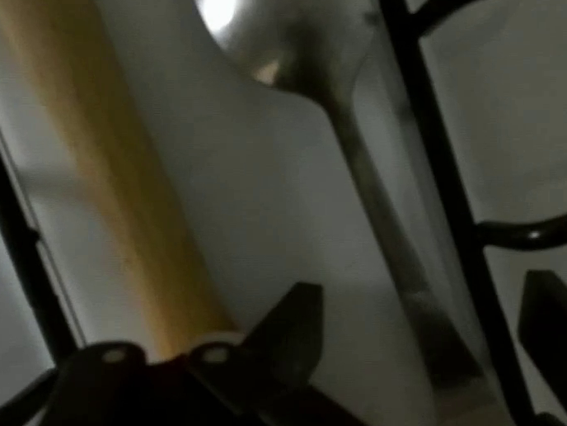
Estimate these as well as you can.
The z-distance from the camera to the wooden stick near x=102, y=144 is 147 mm.
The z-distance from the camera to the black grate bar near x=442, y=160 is 165 mm.
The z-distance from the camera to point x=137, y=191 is 148 mm.
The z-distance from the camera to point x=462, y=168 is 185 mm.
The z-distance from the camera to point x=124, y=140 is 148 mm.
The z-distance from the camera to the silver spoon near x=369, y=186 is 162 mm.
